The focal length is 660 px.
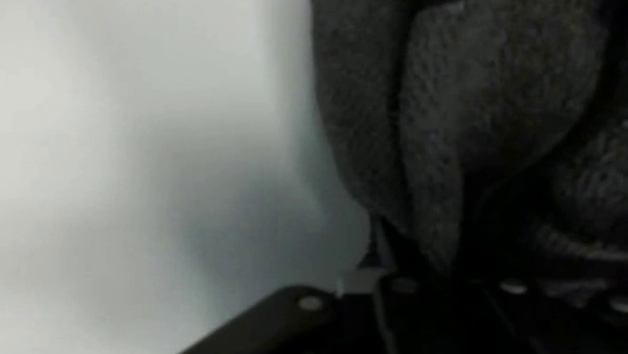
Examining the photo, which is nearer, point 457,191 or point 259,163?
point 457,191

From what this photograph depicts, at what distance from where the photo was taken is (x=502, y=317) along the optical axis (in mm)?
117

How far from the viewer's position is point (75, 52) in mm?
185

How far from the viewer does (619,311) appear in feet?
0.389

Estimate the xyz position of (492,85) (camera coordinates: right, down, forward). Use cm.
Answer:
(3.8, -2.0, 14.4)

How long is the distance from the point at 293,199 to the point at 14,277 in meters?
0.093

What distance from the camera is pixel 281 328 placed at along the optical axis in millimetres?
112

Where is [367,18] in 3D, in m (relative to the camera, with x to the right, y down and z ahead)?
(0.012, -0.037, 0.153)

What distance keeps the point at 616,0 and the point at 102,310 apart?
162 mm

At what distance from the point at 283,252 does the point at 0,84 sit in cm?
9.6

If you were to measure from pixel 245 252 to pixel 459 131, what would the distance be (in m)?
0.076

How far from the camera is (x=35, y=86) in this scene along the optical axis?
189 mm

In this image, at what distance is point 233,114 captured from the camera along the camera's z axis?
182 mm

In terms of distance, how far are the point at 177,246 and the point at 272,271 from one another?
2.9 cm

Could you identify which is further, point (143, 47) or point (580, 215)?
point (143, 47)

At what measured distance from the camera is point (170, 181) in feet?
0.621

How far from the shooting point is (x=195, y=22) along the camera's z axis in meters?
0.178

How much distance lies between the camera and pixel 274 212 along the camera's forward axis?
7.35 inches

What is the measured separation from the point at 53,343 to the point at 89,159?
6.2cm

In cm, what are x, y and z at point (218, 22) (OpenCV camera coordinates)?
(-2.6, -4.2, 17.8)

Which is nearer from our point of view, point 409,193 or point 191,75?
point 409,193
